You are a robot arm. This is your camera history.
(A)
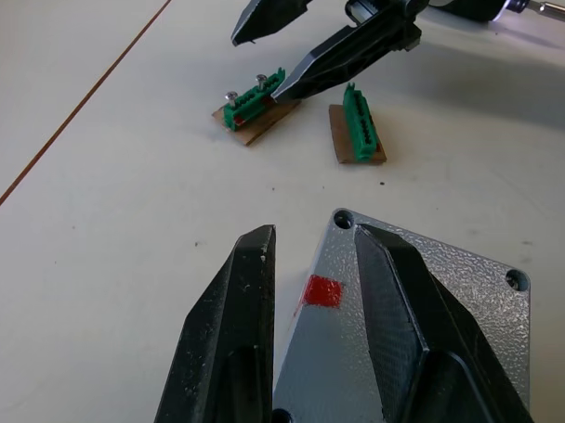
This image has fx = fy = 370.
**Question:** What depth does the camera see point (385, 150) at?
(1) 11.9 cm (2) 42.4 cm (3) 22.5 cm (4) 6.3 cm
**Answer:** (3) 22.5 cm

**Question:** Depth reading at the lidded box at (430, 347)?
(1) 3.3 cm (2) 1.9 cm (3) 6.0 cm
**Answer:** (3) 6.0 cm

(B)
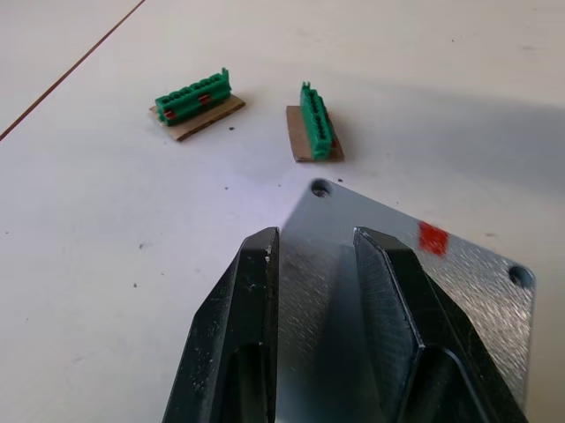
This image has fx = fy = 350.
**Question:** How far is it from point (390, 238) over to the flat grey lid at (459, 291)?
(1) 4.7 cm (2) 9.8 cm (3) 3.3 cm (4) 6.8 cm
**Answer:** (3) 3.3 cm

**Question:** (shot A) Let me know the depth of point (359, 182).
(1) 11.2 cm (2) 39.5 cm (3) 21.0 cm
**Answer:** (3) 21.0 cm

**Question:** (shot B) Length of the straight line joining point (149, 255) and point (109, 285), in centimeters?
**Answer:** 1.9 cm.

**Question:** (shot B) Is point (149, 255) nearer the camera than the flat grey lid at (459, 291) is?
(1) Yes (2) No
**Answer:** (2) No

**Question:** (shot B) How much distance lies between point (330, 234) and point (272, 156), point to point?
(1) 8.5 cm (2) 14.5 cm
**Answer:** (1) 8.5 cm

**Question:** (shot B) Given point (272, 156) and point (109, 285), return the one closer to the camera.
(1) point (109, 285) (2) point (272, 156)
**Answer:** (1) point (109, 285)

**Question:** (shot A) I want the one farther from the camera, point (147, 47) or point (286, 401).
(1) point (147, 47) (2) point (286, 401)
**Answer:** (1) point (147, 47)

